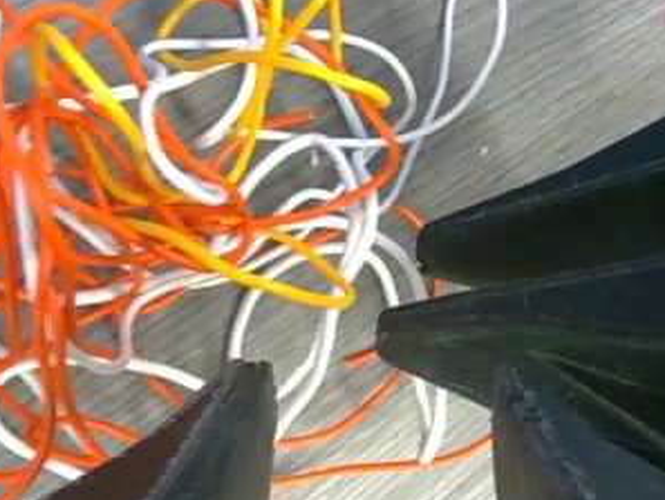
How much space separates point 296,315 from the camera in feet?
0.690

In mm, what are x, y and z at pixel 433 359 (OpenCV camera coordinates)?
(20, 22, 176)

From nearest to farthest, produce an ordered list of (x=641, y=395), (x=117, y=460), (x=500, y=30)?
(x=117, y=460)
(x=641, y=395)
(x=500, y=30)

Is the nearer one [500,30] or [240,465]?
[240,465]

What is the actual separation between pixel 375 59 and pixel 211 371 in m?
0.083

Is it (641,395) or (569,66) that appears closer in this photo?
(641,395)

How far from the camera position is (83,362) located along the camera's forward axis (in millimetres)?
185

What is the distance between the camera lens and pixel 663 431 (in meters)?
0.152

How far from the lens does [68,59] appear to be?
0.156m

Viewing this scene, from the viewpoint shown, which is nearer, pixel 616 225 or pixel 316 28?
pixel 616 225

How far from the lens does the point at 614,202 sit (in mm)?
166

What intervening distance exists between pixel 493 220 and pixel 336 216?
0.038 meters

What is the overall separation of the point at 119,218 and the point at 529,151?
115 mm

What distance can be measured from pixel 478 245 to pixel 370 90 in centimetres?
4.2

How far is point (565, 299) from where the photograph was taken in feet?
0.495

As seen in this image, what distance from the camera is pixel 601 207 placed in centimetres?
16.8

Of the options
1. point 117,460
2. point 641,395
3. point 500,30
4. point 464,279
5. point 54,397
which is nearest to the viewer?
point 117,460

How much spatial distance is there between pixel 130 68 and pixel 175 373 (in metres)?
0.067

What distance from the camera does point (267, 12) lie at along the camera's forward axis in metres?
0.194

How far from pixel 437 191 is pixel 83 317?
0.303ft

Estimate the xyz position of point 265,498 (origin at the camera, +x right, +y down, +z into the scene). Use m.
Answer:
(-0.010, 0.039, 0.138)

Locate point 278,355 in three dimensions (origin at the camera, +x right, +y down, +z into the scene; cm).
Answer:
(-1.2, 2.5, 21.0)

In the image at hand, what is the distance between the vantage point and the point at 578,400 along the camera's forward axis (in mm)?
157
